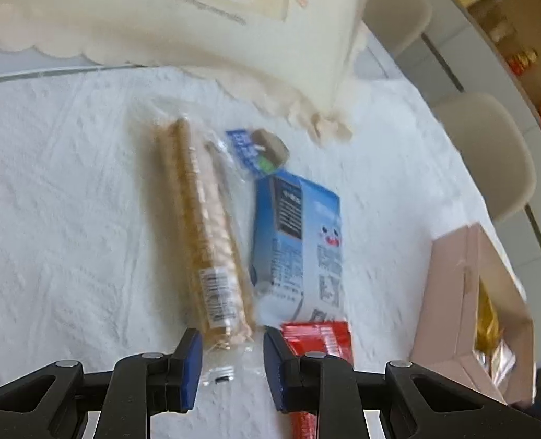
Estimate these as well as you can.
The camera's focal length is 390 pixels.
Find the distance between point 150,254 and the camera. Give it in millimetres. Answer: It's roughly 225 mm from the lens.
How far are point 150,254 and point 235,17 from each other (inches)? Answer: Just about 8.8 in.
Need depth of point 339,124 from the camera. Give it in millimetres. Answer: About 418 mm from the camera.
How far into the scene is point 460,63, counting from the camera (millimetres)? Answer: Close to 1229 mm.
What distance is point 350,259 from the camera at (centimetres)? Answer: It's roughly 34.3 cm from the lens.
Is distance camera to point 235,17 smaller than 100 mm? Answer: No
